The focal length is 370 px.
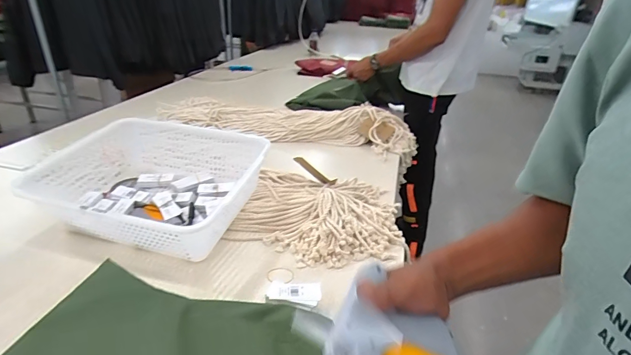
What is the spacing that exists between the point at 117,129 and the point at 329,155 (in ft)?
2.046

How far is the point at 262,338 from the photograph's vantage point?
0.397 metres

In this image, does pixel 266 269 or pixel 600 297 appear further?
pixel 266 269

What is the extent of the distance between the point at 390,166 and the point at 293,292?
0.635m

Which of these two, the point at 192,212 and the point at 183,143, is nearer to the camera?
the point at 192,212

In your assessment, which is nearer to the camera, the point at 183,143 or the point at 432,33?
the point at 183,143

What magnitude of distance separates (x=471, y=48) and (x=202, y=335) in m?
1.378

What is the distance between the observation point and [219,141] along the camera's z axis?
3.071ft

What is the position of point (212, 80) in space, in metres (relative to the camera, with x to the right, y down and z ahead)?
(-0.562, -0.529, 2.023)

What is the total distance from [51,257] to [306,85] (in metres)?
1.832

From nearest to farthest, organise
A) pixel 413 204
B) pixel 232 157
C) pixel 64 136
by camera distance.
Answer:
1. pixel 232 157
2. pixel 64 136
3. pixel 413 204

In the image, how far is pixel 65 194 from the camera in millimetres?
791

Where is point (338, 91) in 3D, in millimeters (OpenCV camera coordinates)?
(109, -400, 1736)

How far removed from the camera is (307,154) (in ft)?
4.004

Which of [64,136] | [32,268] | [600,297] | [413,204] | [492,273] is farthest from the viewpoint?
[413,204]

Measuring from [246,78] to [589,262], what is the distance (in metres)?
2.090

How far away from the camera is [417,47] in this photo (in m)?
1.337

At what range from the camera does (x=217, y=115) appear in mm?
1328

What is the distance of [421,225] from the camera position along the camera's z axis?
158.3 cm

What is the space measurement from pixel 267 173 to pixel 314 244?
299 millimetres

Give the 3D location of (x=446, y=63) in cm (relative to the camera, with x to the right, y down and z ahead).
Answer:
(46.6, -40.7, 132.5)

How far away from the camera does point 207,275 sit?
0.679 m

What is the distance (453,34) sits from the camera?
1.271m
